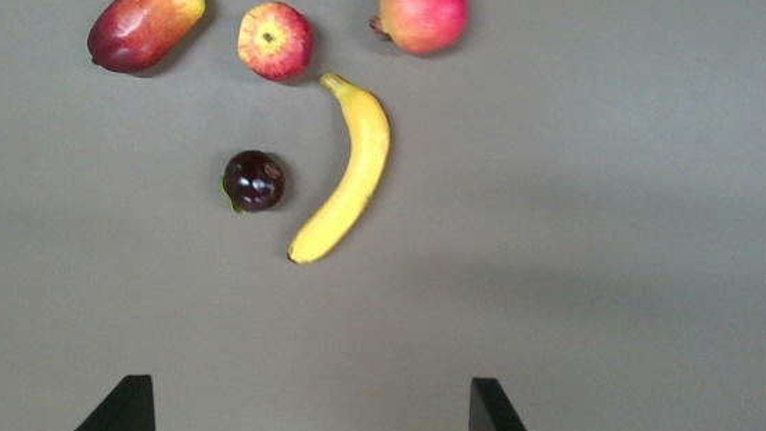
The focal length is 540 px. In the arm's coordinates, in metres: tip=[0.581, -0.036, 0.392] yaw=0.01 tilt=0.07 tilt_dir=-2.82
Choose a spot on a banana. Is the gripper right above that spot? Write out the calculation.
Banana: at (342, 209)
Spot straight below the gripper: (363, 220)
Gap right in the image ≈ -0.018 m
Gap up in the image ≈ 0.015 m
Image right, in the arm's axes = (cos(yaw), sin(yaw)) = (cos(0.01), sin(0.01)) = (1.000, 0.010)
Image up, in the arm's axes = (-sin(yaw), cos(yaw)) = (-0.010, 1.000)
Move = gap right × image right + gap up × image up = -0.018 × (1.000, 0.010) + 0.015 × (-0.010, 1.000) = (-0.018, 0.015) m
Goal = tip + move = (0.581, -0.036) + (-0.018, 0.015) = (0.563, -0.021) m
Length of the move = √((-0.018)² + 0.015²) = 0.023 m
Lined up (within 0.02 m)? 0.023 ≥ 0.02, so no
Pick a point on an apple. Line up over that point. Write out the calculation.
Apple: at (274, 45)
Spot straight below the gripper: (363, 220)
Gap right in the image ≈ -0.073 m
Gap up in the image ≈ 0.168 m
Image right, in the arm's axes = (cos(yaw), sin(yaw)) = (cos(0.01), sin(0.01)) = (1.000, 0.010)
Image up, in the arm's axes = (-sin(yaw), cos(yaw)) = (-0.010, 1.000)
Move = gap right × image right + gap up × image up = -0.073 × (1.000, 0.010) + 0.168 × (-0.010, 1.000) = (-0.075, 0.167) m
Goal = tip + move = (0.581, -0.036) + (-0.075, 0.167) = (0.506, 0.131) m
Length of the move = √((-0.075)² + 0.167²) = 0.183 m
Lined up already (within 0.02 m)? 0.183 ≥ 0.02, so no
